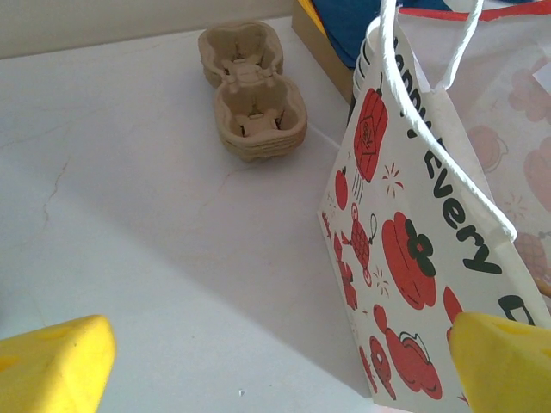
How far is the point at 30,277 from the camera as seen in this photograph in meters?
0.363

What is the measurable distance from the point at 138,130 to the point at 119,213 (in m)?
0.127

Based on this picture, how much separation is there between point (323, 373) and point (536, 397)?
0.970 feet

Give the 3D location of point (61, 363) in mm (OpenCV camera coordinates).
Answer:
(-47, 35, 74)

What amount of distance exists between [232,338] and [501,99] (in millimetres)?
318

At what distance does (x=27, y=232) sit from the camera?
387 mm

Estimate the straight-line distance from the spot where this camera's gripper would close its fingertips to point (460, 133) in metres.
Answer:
0.111

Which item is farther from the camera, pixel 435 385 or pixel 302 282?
pixel 302 282

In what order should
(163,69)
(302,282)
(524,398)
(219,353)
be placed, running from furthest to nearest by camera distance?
(163,69) → (302,282) → (219,353) → (524,398)

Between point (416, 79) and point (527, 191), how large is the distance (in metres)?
0.160

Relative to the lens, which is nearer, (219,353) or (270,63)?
(219,353)

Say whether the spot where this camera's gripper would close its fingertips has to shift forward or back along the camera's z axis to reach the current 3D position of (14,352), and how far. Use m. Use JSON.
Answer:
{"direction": "back", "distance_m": 0.022}

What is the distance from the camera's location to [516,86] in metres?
0.242

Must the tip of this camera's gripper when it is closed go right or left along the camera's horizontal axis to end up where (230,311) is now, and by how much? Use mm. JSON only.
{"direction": "left", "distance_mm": 50}

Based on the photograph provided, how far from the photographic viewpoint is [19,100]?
47.9 cm

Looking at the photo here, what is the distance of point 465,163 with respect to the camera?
0.446ft

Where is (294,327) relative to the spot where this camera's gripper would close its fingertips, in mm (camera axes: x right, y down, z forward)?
(17, 91, 256)

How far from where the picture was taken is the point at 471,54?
0.734 feet

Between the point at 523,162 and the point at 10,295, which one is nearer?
the point at 523,162

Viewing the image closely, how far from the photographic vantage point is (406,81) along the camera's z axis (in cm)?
17.1

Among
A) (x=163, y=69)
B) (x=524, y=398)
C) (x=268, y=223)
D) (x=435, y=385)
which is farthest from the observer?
(x=163, y=69)

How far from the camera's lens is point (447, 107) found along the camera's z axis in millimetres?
148

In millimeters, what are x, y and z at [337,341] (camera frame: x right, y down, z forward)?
(62, 138, 345)

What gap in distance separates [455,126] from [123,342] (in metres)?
0.345

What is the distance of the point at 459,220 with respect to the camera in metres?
0.142

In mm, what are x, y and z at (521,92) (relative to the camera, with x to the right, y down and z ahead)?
(175, -81, 239)

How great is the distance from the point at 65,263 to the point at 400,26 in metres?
0.390
